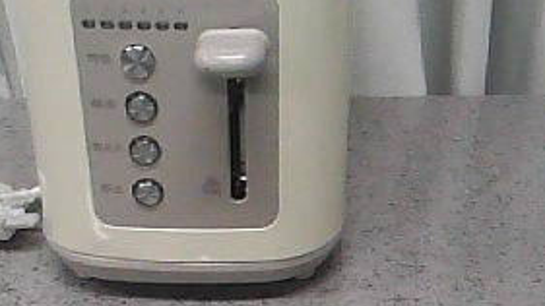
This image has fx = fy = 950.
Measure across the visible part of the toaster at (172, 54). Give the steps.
Real size ≈ 14.0 cm
Edges: (20, 54), (348, 54)
Apparent size = 348 - 20 = 328 px
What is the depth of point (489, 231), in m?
0.512
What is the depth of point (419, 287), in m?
0.467
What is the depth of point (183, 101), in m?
0.399
